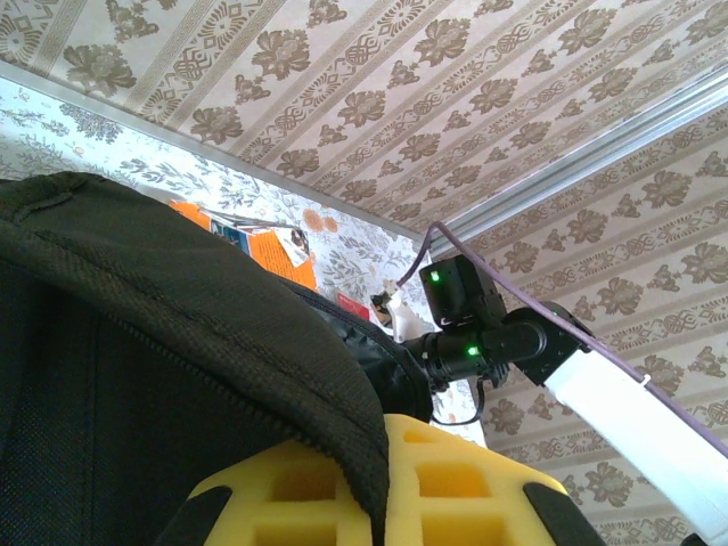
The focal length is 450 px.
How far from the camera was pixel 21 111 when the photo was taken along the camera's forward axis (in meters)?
0.416

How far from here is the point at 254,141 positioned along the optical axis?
0.627 meters

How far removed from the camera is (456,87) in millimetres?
612

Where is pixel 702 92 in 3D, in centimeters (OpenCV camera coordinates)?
(54.7, -29.1, 70.4)

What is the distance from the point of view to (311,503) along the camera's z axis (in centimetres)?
6.0

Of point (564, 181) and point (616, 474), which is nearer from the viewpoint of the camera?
point (616, 474)

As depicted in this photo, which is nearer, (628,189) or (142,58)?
(142,58)

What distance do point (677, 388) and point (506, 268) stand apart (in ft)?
1.159

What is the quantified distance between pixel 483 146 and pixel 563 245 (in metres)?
0.253

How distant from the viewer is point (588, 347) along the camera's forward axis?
0.389m

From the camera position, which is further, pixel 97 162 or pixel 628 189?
pixel 628 189

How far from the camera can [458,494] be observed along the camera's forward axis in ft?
0.239

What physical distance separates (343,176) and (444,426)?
17.50 inches

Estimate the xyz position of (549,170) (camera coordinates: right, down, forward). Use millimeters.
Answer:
(358, -197, 847)

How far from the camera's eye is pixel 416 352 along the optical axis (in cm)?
47.8

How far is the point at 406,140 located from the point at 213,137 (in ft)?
0.940

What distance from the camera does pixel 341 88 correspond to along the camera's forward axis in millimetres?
572

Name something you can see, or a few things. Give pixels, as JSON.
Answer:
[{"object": "black bag fabric", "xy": [170, 341]}]
